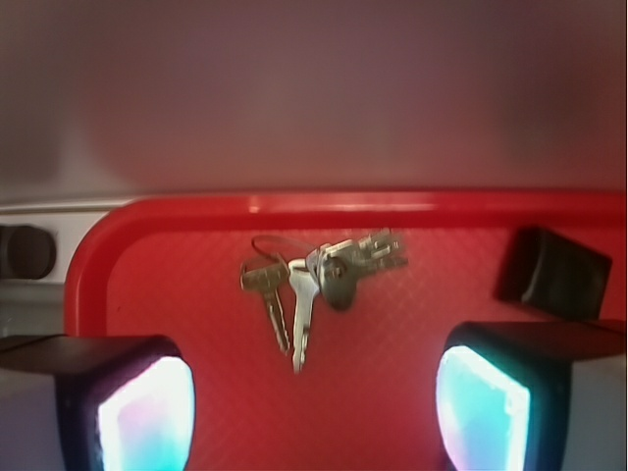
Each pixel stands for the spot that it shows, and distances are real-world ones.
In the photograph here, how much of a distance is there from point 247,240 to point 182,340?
70mm

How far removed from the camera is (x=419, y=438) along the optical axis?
17.2 centimetres

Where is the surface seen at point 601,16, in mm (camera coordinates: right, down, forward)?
(78, -57, 68)

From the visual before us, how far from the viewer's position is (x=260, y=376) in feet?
0.59

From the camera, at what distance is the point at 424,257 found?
179 mm

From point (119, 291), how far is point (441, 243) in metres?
0.19

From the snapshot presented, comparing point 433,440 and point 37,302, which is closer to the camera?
point 433,440

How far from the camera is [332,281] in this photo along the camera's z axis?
0.18 m

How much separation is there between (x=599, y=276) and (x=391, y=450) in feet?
0.47

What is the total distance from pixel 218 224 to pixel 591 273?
197mm

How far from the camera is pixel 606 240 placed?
0.564ft

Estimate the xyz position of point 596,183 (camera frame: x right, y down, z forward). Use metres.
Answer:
(0.156, -0.030, 0.155)

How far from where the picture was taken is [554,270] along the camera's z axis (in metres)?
0.15

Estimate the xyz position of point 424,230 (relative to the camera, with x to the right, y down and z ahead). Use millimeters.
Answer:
(70, -6, 180)

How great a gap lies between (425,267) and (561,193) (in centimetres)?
8.3

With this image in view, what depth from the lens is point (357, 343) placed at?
0.18 m

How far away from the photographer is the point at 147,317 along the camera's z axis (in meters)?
0.19

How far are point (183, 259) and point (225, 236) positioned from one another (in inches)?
1.13

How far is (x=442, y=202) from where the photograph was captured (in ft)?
0.55
